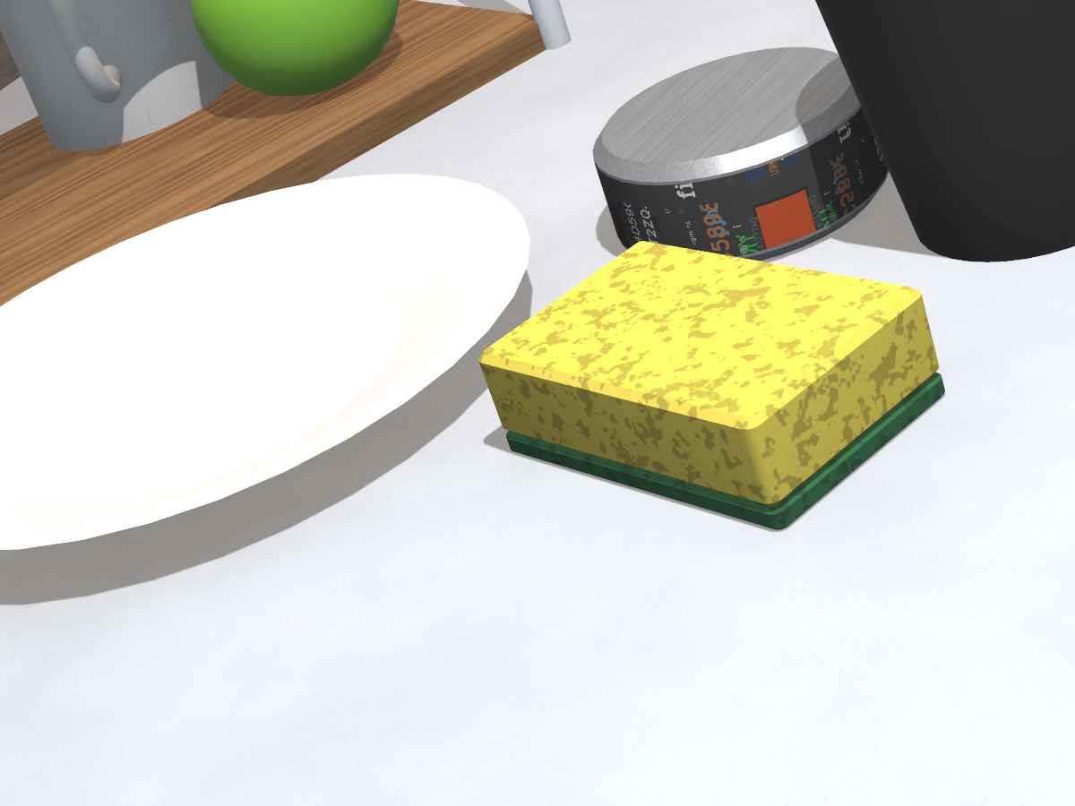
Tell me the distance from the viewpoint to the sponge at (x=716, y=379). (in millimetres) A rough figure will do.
About 499mm.
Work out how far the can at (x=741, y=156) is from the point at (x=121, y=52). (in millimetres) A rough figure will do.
It comes to 336mm.
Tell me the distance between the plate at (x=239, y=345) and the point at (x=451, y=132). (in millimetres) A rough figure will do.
Roughly 158mm in a straight line.
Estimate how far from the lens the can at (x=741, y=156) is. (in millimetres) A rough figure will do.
Depth: 599mm.
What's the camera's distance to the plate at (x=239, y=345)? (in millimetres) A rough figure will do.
Roughly 667mm.
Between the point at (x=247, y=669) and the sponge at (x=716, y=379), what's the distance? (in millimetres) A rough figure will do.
Looks like 131mm.
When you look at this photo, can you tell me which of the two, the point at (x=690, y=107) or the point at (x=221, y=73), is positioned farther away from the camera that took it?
The more distant is the point at (x=221, y=73).
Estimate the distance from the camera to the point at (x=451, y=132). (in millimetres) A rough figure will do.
788mm or so.
